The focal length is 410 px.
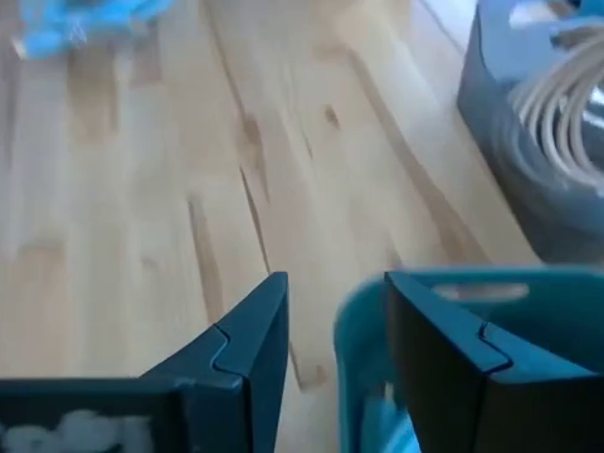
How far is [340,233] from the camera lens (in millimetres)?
288

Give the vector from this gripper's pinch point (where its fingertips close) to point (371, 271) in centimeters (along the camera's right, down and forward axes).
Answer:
(3.4, 1.1, 16.4)

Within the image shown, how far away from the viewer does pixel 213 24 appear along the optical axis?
40.9 centimetres

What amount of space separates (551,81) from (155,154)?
29.7 centimetres

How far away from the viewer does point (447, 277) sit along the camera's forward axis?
18.5cm

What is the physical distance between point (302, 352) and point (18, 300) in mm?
190

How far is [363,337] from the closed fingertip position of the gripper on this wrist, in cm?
11.5

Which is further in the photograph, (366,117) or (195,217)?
(366,117)

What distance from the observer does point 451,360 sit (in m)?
0.074

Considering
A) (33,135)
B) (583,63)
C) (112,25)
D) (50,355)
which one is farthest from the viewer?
(112,25)

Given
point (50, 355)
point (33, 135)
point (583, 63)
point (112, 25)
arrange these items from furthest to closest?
point (112, 25)
point (33, 135)
point (583, 63)
point (50, 355)

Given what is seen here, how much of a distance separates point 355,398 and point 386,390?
0.018 m

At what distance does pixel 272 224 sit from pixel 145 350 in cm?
11.5

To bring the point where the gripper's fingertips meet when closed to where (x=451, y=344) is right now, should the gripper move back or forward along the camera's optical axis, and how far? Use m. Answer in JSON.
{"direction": "back", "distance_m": 0.035}

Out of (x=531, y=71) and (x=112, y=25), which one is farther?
(x=112, y=25)

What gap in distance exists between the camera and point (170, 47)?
1.288 ft

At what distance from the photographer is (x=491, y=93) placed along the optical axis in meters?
0.281

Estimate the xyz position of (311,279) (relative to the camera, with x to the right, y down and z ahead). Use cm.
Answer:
(0.6, 3.5, 27.1)

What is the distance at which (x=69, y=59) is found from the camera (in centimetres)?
38.9

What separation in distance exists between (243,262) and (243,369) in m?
0.221

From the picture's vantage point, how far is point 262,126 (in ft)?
1.115

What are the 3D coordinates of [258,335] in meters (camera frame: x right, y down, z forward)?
(-0.008, 0.019, 0.072)

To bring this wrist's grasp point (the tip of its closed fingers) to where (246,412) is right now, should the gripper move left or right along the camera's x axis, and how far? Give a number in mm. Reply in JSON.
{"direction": "left", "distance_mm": 20}

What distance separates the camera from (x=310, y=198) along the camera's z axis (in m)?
0.303

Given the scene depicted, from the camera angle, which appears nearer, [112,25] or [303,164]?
[303,164]

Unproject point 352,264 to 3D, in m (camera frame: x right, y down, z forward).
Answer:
(0.034, 0.026, 0.275)

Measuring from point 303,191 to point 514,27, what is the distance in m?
0.190
